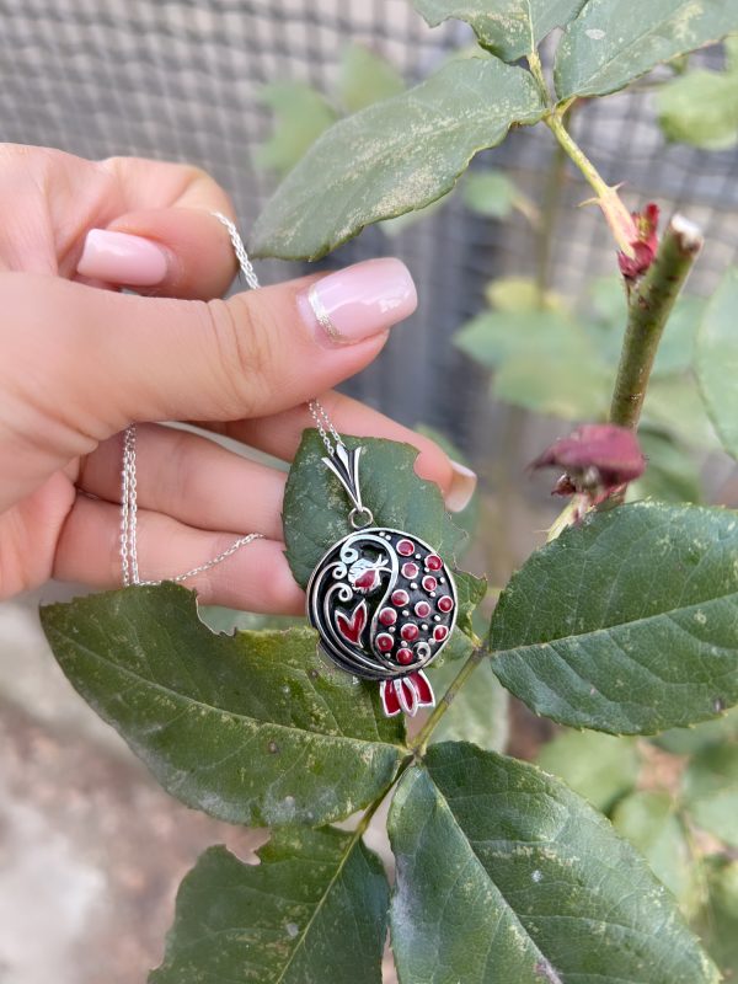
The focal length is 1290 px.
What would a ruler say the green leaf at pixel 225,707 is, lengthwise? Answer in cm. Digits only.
5.9
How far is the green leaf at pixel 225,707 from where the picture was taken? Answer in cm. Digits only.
19.8
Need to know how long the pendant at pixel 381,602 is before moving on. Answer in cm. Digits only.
4.5
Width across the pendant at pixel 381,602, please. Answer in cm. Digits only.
2.4
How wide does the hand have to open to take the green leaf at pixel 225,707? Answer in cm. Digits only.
2.8
